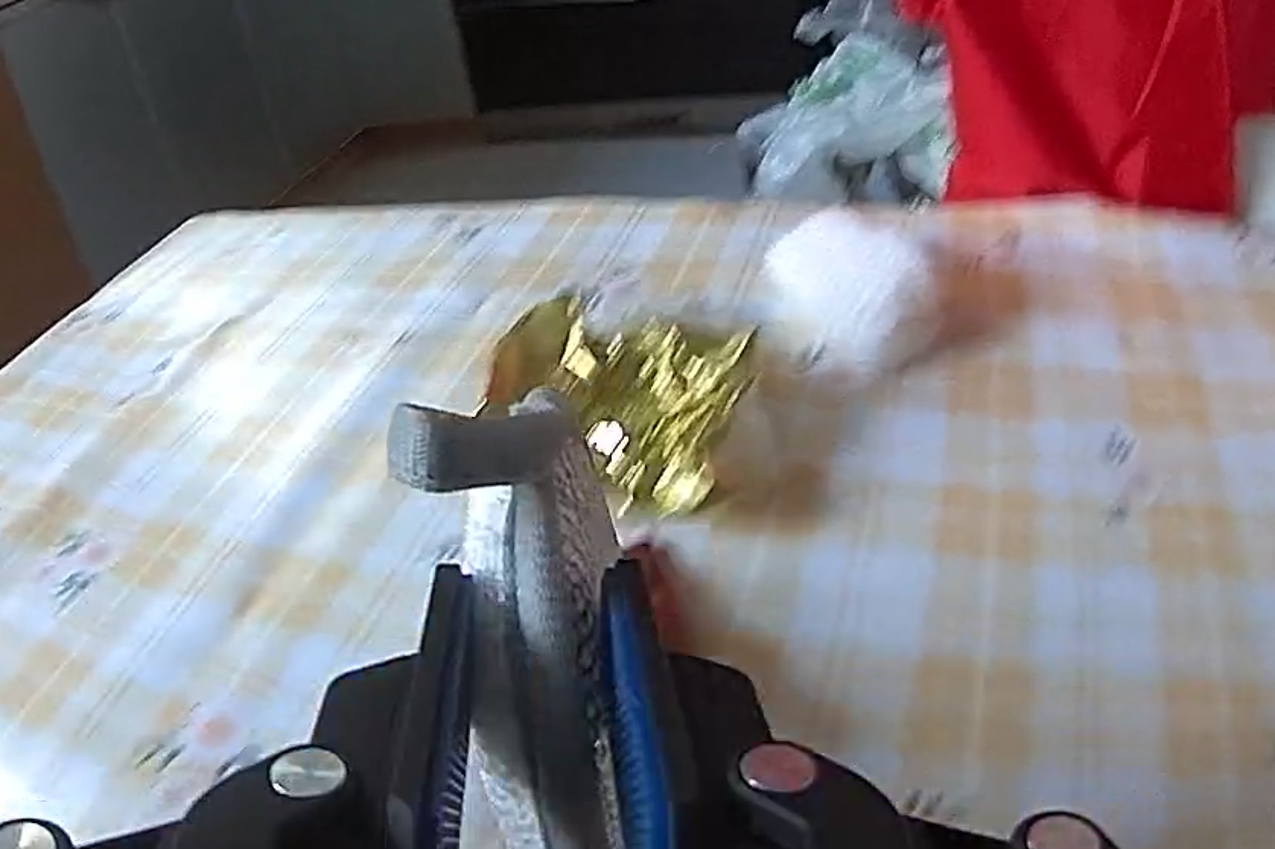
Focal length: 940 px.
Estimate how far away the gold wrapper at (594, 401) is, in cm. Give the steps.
Physical size ≈ 11.7 cm
Edges: (491, 380), (726, 429)
Size in the image = √((726 − 491)² + (429 − 380)²) = 240 px
Distance from the camera = focal length × physical size ÷ size in the image = 940 × 11.7 ÷ 240 = 45.8 cm
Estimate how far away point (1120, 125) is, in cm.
53.8
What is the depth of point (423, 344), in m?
0.625
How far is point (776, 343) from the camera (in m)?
0.542
